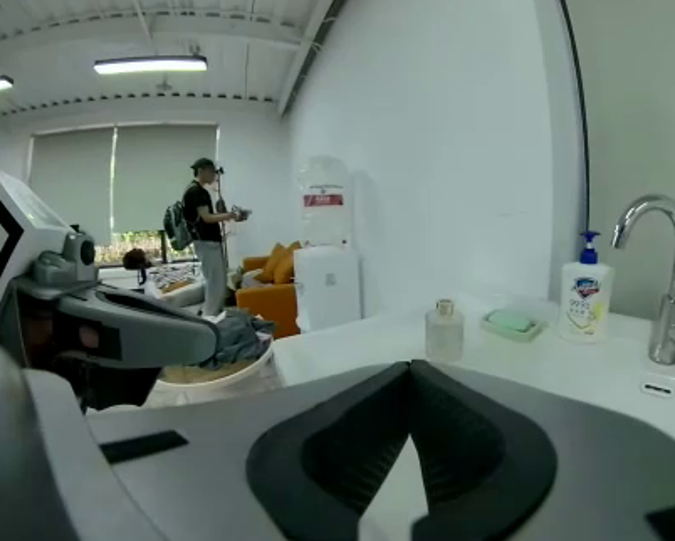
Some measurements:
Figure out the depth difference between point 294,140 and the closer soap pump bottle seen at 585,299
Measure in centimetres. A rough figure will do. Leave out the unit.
283

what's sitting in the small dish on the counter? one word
soap

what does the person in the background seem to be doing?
They're standing and holding some kind of device in front of them.

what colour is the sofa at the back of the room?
orange

